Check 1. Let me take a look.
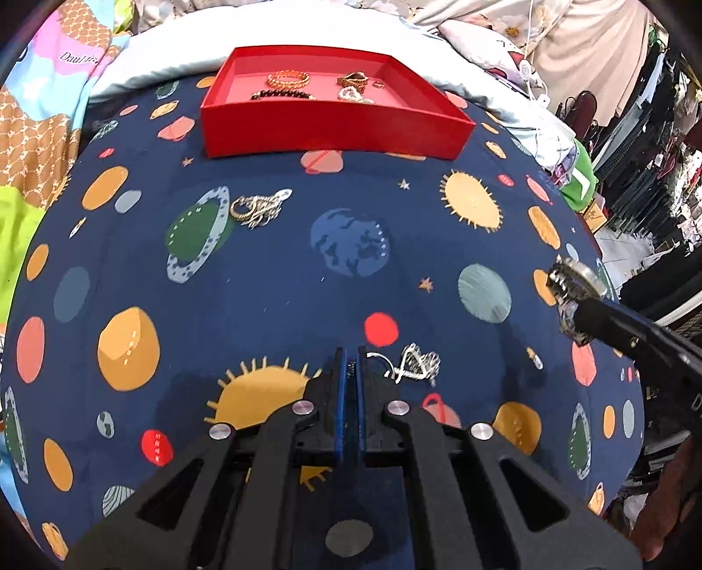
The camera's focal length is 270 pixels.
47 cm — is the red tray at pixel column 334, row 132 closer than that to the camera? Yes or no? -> yes
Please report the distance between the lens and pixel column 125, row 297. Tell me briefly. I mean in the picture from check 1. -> 11.9 cm, roughly.
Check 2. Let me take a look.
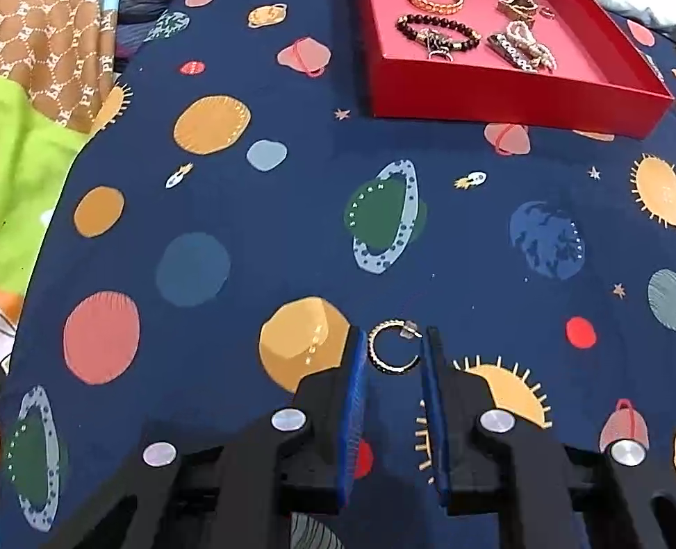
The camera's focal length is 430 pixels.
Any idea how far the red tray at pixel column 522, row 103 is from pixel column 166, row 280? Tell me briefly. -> 24.8 cm
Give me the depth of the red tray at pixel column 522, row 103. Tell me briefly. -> Maybe 25.3 cm.
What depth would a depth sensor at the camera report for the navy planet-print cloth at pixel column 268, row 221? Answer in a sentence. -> Its depth is about 22.9 cm.
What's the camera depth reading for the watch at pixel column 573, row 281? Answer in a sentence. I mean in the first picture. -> The camera is 10.8 cm from the watch at pixel column 573, row 281.
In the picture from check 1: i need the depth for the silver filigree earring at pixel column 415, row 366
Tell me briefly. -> Looks like 14.1 cm.
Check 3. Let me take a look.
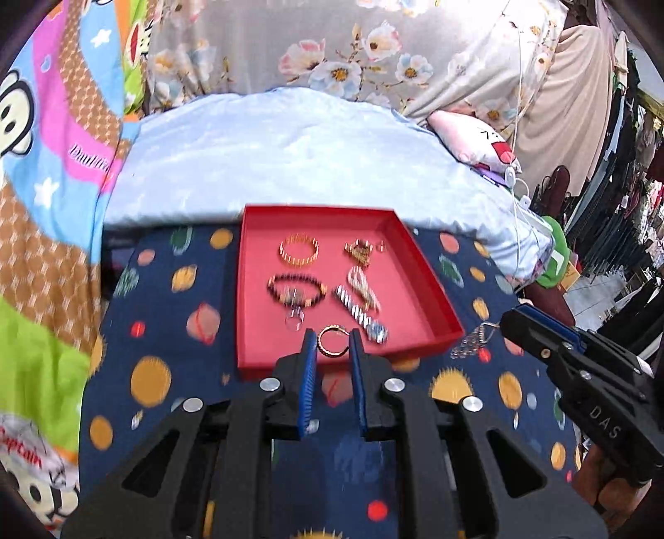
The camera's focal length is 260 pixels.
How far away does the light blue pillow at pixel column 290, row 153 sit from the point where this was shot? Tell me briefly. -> 52.3 cm from the camera.
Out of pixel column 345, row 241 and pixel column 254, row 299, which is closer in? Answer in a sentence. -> The nearer one is pixel column 254, row 299.
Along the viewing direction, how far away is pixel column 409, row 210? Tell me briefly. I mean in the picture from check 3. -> 45.6 cm, roughly.
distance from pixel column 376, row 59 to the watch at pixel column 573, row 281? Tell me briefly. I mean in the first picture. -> roughly 40.9 cm
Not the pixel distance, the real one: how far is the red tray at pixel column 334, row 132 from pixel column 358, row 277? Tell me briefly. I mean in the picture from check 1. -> 12.5 cm or so.
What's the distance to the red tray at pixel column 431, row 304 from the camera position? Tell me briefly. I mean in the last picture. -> Around 31.6 cm.
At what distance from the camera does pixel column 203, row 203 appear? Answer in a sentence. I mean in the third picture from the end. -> The depth is 16.1 cm.
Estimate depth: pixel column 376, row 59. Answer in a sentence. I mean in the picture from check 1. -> The depth is 30.8 cm.
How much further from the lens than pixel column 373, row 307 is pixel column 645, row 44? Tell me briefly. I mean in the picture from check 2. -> Around 15.8 cm deeper.
